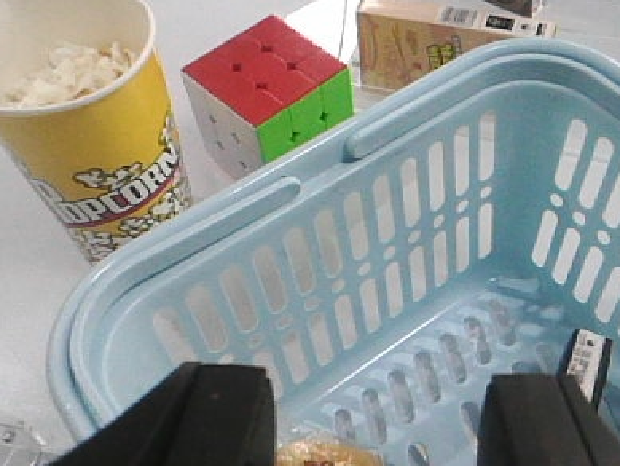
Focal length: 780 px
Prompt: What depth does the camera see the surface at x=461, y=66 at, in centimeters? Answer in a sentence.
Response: The z-distance from the camera to the surface at x=461, y=66 is 41 cm.

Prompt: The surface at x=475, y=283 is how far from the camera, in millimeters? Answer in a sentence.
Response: In camera coordinates, the surface at x=475, y=283 has a depth of 534 mm.

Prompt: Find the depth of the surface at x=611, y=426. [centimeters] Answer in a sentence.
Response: Measured from the camera, the surface at x=611, y=426 is 46 cm away.

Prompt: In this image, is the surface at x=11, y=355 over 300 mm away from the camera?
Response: Yes

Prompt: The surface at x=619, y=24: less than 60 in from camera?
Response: Yes

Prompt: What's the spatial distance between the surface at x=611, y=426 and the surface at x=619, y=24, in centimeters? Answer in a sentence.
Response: The vector from the surface at x=611, y=426 to the surface at x=619, y=24 has a length of 40 cm.

